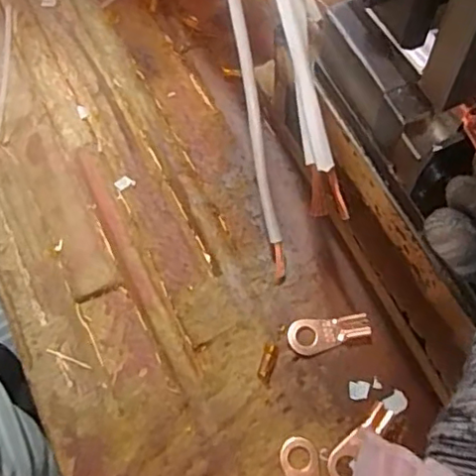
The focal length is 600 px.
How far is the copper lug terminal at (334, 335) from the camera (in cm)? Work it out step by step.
Edge pixels: (286, 343), (370, 322)
True size ≈ 4.4 cm
Apparent size = √((370 − 286)² + (343 − 322)²) = 87 px
Depth = focal length × true size / apparent size = 600 × 4.4 / 87 = 30.3 cm
